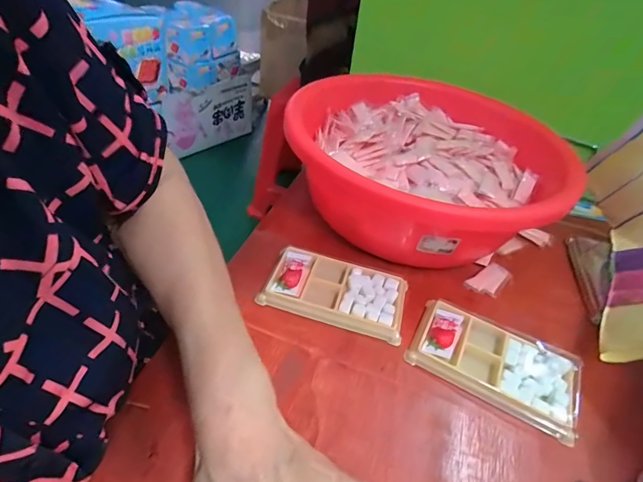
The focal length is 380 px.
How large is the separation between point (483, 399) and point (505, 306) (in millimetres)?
116

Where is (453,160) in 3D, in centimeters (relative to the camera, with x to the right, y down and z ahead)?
(15.4, -9.3, 44.0)

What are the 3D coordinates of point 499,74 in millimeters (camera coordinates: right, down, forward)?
(196, -183, 415)

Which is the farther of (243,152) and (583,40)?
(243,152)

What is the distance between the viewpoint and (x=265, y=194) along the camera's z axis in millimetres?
1494

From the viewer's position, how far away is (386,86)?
0.519 meters

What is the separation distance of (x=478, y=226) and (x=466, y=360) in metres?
0.122

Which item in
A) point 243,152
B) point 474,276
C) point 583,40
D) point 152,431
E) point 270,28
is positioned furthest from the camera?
point 243,152

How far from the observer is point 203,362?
23.6 cm

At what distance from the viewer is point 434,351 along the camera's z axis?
12.98 inches

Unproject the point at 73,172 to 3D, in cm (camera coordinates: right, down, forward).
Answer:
(-14.3, -3.9, 21.7)

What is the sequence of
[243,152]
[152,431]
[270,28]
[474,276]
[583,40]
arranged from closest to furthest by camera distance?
[152,431]
[583,40]
[474,276]
[270,28]
[243,152]

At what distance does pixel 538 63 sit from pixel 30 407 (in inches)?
18.56

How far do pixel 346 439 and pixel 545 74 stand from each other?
40.0 cm

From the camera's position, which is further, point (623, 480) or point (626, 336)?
point (626, 336)

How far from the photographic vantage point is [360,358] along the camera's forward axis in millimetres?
330

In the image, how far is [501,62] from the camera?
38.2cm

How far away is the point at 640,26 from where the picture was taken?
0.915ft

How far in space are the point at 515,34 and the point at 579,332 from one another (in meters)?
0.284

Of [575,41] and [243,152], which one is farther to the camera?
[243,152]

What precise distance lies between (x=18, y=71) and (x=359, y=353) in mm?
296

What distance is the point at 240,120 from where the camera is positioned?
6.109ft

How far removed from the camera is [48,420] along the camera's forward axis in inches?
7.81
